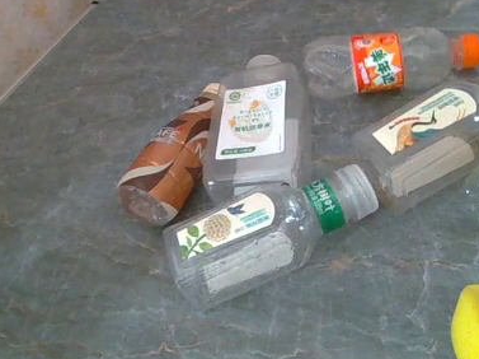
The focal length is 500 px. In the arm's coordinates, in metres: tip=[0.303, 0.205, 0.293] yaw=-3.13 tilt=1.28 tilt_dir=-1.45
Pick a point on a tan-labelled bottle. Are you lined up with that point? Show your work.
Tan-labelled bottle: at (454, 127)
Where the gripper would land if lowered straight down: below the picture
Error right in the picture ≈ 0.113 m
Error up in the picture ≈ 0.213 m
Picture right, in the arm's axes = (cos(yaw), sin(yaw)) = (cos(-3.13), sin(-3.13)) = (-1.000, -0.012)
Picture up, in the arm's axes = (-sin(yaw), cos(yaw)) = (0.012, -1.000)
Move = error right × picture right + error up × picture up = 0.113 × (-1.000, -0.012) + 0.213 × (0.012, -1.000) = (-0.110, -0.214) m
Goal = tip + move = (0.303, 0.205) + (-0.110, -0.214) = (0.193, -0.009) m
Distance to move = √((-0.110)² + (-0.214)²) = 0.241 m
Lined up (within 0.02 m)? 0.241 ≥ 0.02, so no
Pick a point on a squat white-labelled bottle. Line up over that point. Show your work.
Squat white-labelled bottle: at (253, 127)
Where the gripper would land if lowered straight down: below the picture
Error right in the picture ≈ -0.036 m
Error up in the picture ≈ 0.270 m
Picture right, in the arm's axes = (cos(yaw), sin(yaw)) = (cos(-3.13), sin(-3.13)) = (-1.000, -0.012)
Picture up, in the arm's axes = (-sin(yaw), cos(yaw)) = (0.012, -1.000)
Move = error right × picture right + error up × picture up = -0.036 × (-1.000, -0.012) + 0.270 × (0.012, -1.000) = (0.039, -0.270) m
Goal = tip + move = (0.303, 0.205) + (0.039, -0.270) = (0.342, -0.065) m
Distance to move = √(0.039² + (-0.270)²) = 0.273 m
Lined up before moving (within 0.02 m)? 0.273 ≥ 0.02, so no
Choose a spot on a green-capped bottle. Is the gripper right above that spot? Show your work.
Green-capped bottle: at (263, 228)
Where the gripper would land if lowered straight down: below the picture
Error right in the picture ≈ -0.035 m
Error up in the picture ≈ 0.164 m
Picture right, in the arm's axes = (cos(yaw), sin(yaw)) = (cos(-3.13), sin(-3.13)) = (-1.000, -0.012)
Picture up, in the arm's axes = (-sin(yaw), cos(yaw)) = (0.012, -1.000)
Move = error right × picture right + error up × picture up = -0.035 × (-1.000, -0.012) + 0.164 × (0.012, -1.000) = (0.037, -0.164) m
Goal = tip + move = (0.303, 0.205) + (0.037, -0.164) = (0.340, 0.041) m
Distance to move = √(0.037² + (-0.164)²) = 0.168 m
Lined up (within 0.02 m)? 0.168 ≥ 0.02, so no
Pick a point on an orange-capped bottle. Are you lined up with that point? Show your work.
Orange-capped bottle: at (390, 61)
Where the gripper would land if lowered straight down: below the picture
Error right in the picture ≈ 0.094 m
Error up in the picture ≈ 0.313 m
Picture right, in the arm's axes = (cos(yaw), sin(yaw)) = (cos(-3.13), sin(-3.13)) = (-1.000, -0.012)
Picture up, in the arm's axes = (-sin(yaw), cos(yaw)) = (0.012, -1.000)
Move = error right × picture right + error up × picture up = 0.094 × (-1.000, -0.012) + 0.313 × (0.012, -1.000) = (-0.090, -0.314) m
Goal = tip + move = (0.303, 0.205) + (-0.090, -0.314) = (0.213, -0.109) m
Distance to move = √((-0.090)² + (-0.314)²) = 0.327 m
Lined up (within 0.02 m)? 0.327 ≥ 0.02, so no
